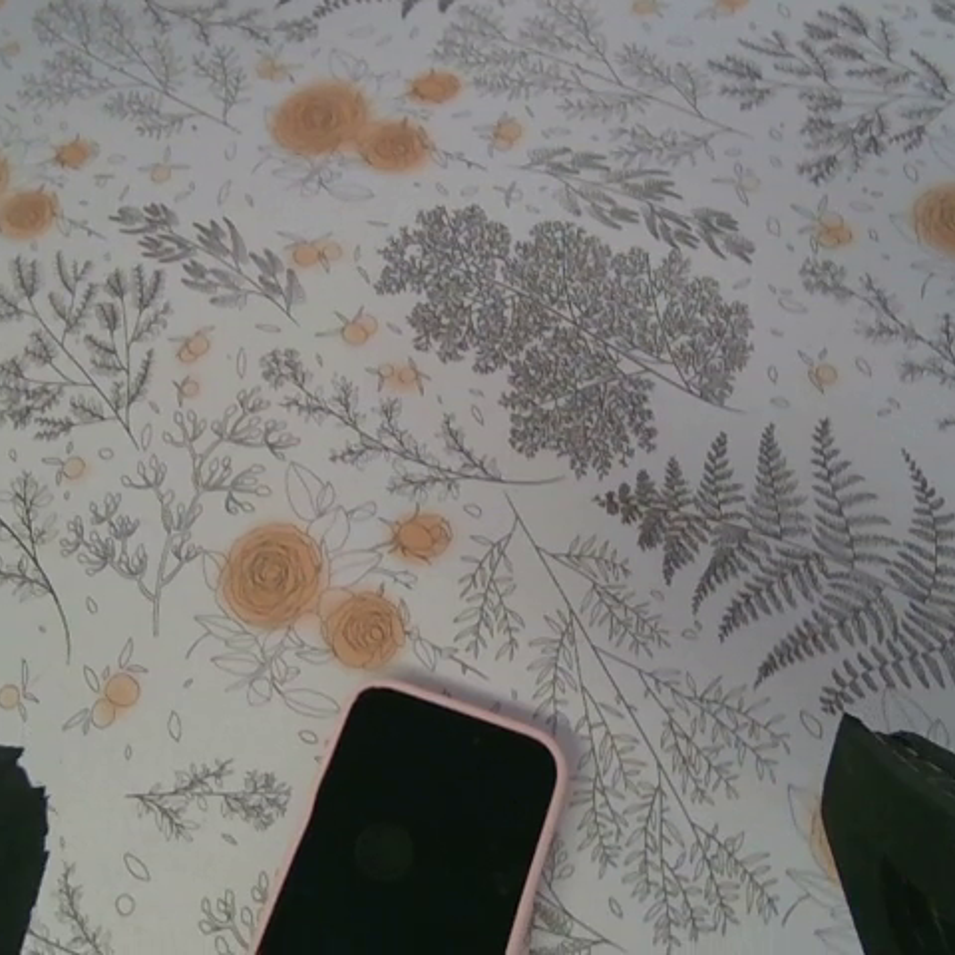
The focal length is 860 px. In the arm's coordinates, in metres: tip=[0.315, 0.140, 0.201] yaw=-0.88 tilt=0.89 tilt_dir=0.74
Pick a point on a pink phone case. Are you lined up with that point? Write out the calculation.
Pink phone case: pixel (384, 685)
Spot straight below the gripper: (495, 852)
Offset right in the picture: about -0.035 m
Offset up in the picture: about 0.051 m
Picture right, in the arm's axes = (cos(yaw), sin(yaw)) = (cos(-0.88), sin(-0.88)) = (0.637, -0.771)
Picture up, in the arm's axes = (-sin(yaw), cos(yaw)) = (0.771, 0.637)
Move = offset right * picture right + offset up * picture up = -0.035 * (0.637, -0.771) + 0.051 * (0.771, 0.637) = (0.017, 0.059) m
New position = tip + move = (0.315, 0.140) + (0.017, 0.059) = (0.332, 0.199) m
Distance to move = sqrt(0.017^2 + 0.059^2) = 0.061 m
Lined up (within 0.02 m)? 0.061 >= 0.02, so no
